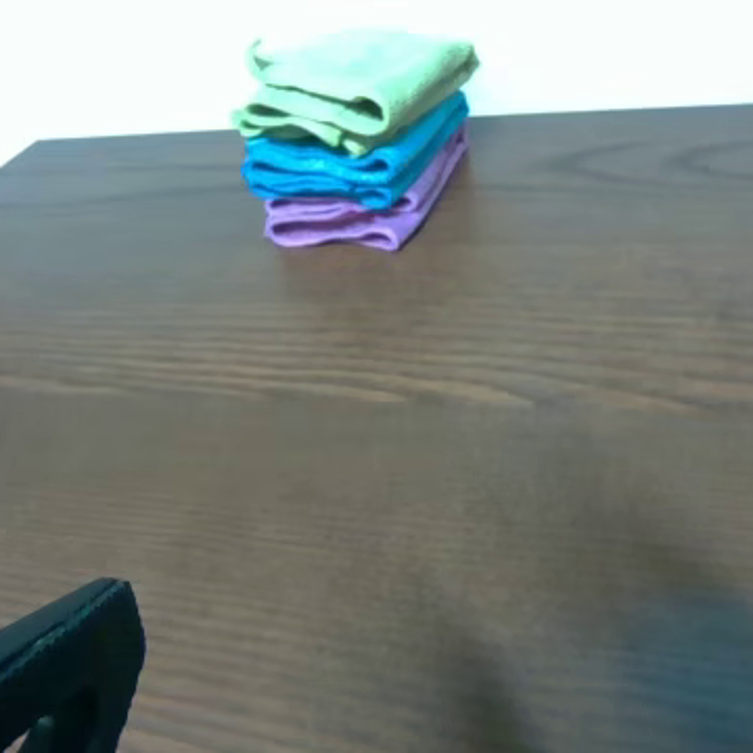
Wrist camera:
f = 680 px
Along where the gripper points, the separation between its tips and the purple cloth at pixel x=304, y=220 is 37.9 centimeters.
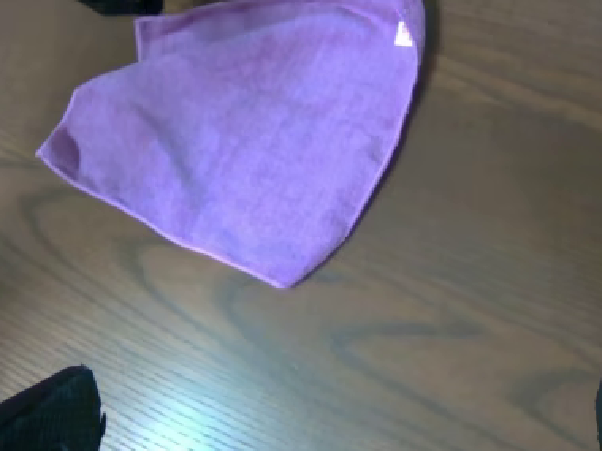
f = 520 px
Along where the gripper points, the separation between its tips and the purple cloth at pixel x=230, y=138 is 36.4 centimeters.
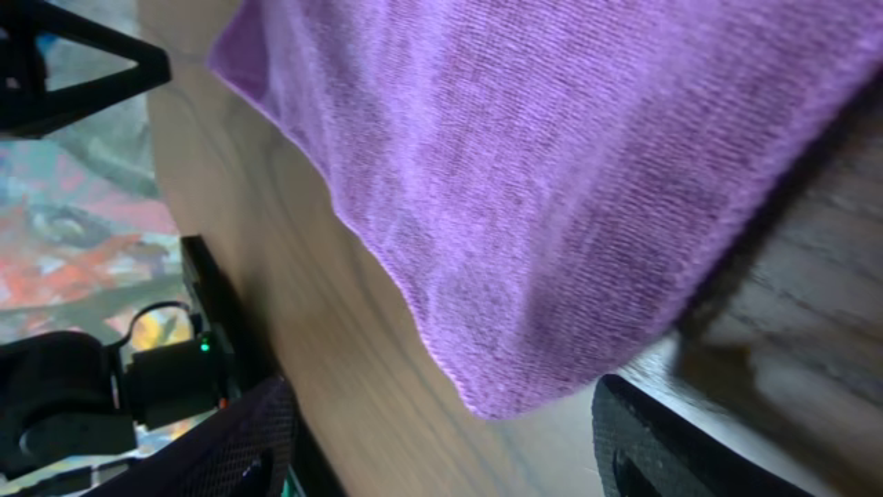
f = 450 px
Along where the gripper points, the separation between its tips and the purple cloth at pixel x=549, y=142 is 3.9 centimeters.
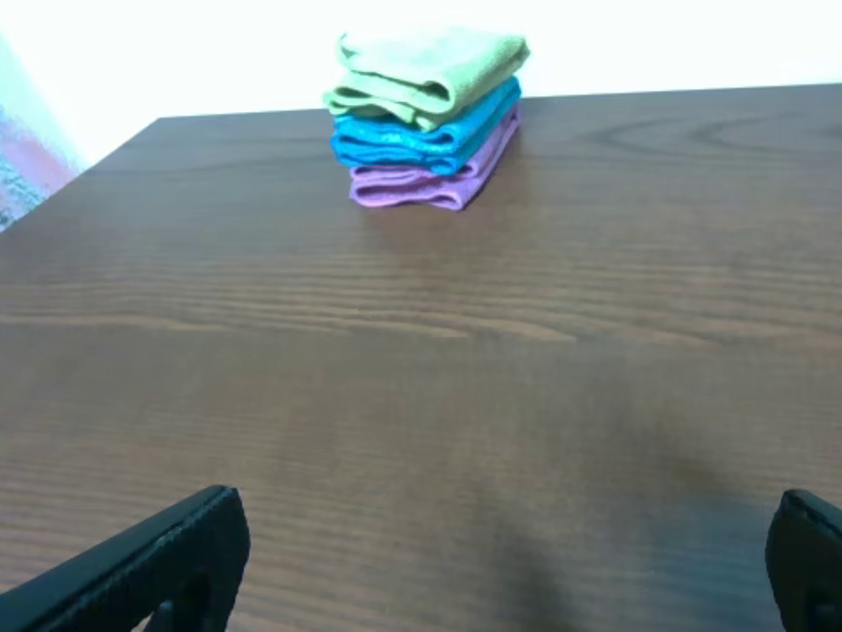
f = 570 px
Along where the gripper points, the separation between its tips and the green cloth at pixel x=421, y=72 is 36.6 centimeters.
